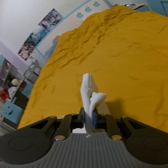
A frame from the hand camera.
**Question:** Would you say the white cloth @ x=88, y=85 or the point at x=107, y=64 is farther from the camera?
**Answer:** point at x=107, y=64

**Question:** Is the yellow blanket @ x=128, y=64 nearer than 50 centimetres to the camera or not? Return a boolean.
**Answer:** true

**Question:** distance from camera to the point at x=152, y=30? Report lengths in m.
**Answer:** 0.336

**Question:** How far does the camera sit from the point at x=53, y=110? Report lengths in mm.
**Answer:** 505

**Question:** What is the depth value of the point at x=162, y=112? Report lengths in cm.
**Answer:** 15.3

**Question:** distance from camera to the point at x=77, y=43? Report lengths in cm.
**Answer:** 109.2

